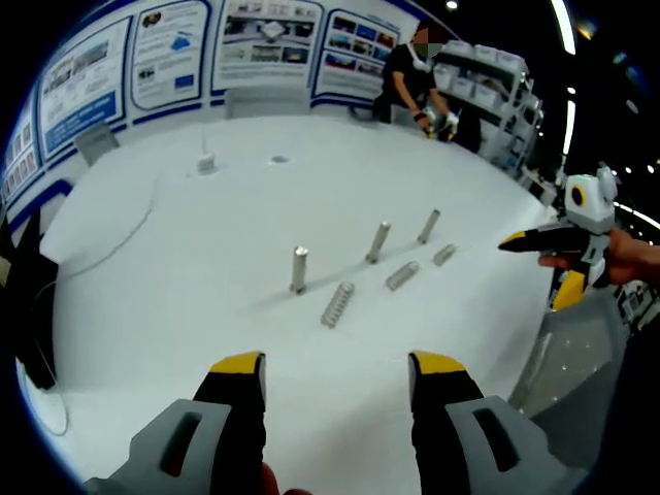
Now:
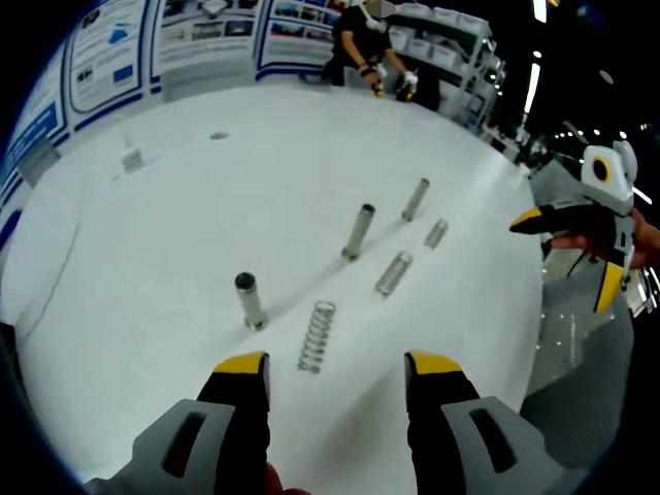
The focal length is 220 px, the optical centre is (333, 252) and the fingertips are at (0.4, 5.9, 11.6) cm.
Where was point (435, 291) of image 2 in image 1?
[433, 294]
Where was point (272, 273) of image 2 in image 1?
[313, 262]
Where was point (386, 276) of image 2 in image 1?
[394, 276]
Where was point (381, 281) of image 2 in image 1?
[390, 278]
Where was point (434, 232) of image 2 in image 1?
[441, 253]
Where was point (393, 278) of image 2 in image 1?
[400, 279]
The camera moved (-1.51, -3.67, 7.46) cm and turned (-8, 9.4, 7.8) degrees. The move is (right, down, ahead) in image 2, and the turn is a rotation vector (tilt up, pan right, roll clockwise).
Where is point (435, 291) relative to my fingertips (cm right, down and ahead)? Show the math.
Same point in image 1: (433, 294)
Lens distortion: small
Without the rotation = (433, 294) rotated by (8, -9.4, -7.8) degrees = (394, 251)
Parallax in x = 394 − 435 = -41 px
Pixels from centre = 394 − 333 = 61 px
Depth = (focal length × move right − pixels from centre × move ahead) / parallax = (220 × (-1.51) − 61 × 7.46) / (-41) = (-332.2 − 455.06) / (-41) = -787.26 / (-41) = 19.2 cm
Right of the camera ≈ 9.8 cm
Down from the camera ≈ 3.7 cm
From the fingertips = (right, down, depth) − fingertips = (9.8, 3.7, 19.2) − (0.4, 5.9, 11.6) = (9.4, -2.2, 7.6) cm
Would the fingertips close on that exact spot? no
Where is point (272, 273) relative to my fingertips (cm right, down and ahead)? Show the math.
Same point in image 1: (313, 262)
Lens distortion: small
Without the rotation = (313, 262) rotated by (8, -9.4, -7.8) degrees = (275, 236)
Parallax in y = 236 − 273 = -37 px
Pixels from centre = 236 − 252 = -16 px
Depth = (focal length × move down − pixels from centre × move ahead) / parallax = (220 × (-3.67) − (-16) × 7.46) / (-37) = (-807.4 − (-119.36)) / (-37) = -688.04 / (-37) = 18.6 cm
Right of the camera = (x − centre x) × depth / focal length = (272 − 333) × 18.6 / 220 = -5.2 cm
Down from the camera = (y − centre y) × depth / focal length = (273 − 252) × 18.6 / 220 = 1.8 cm
From the fingertips = (right, down, depth) − fingertips = (-5.2, 1.8, 18.6) − (0.4, 5.9, 11.6) = (-5.6, -4.1, 7.0) cm
Would the fingertips close on that exact spot? no
